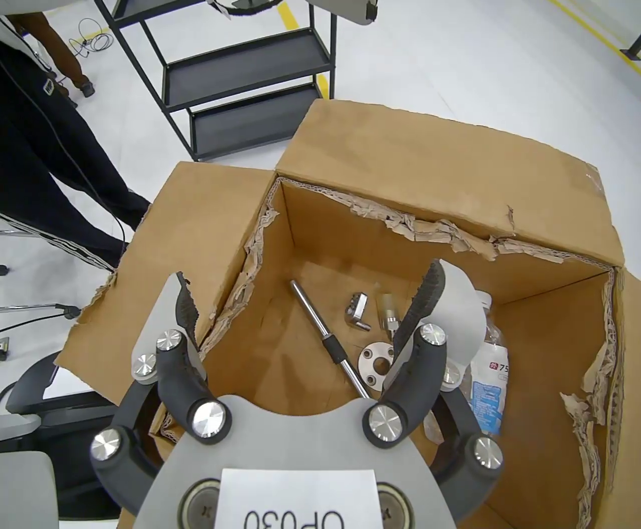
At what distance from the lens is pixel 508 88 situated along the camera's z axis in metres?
1.333

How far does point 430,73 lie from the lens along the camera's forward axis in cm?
140.2

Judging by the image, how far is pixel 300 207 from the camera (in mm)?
259

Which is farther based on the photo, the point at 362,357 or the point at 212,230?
the point at 362,357

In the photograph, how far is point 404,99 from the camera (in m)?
1.340

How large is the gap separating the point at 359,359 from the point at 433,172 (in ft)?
0.742

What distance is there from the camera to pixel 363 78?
56.05 inches

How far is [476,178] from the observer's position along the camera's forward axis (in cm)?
20.2

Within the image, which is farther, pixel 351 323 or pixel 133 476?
pixel 351 323

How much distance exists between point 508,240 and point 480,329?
0.162m

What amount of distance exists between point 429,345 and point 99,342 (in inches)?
9.71

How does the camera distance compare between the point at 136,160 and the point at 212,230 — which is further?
the point at 136,160

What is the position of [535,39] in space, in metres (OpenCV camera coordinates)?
(1.699, -1.607, 1.491)

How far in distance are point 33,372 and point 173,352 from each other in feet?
2.995

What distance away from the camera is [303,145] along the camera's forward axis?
234mm

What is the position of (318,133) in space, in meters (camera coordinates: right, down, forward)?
(0.013, -0.125, 0.238)

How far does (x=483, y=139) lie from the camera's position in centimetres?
21.6

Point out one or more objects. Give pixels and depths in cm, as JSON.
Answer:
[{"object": "steel rod", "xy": [320, 320], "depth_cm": 31.8}, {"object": "small metal fitting", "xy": [388, 311], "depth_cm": 31.1}, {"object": "flange disc", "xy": [375, 362], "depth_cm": 30.0}, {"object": "cardboard box", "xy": [380, 235], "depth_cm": 25.6}, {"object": "plastic bottle", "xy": [488, 371], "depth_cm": 24.1}, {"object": "angle bracket", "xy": [358, 311], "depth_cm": 31.0}]
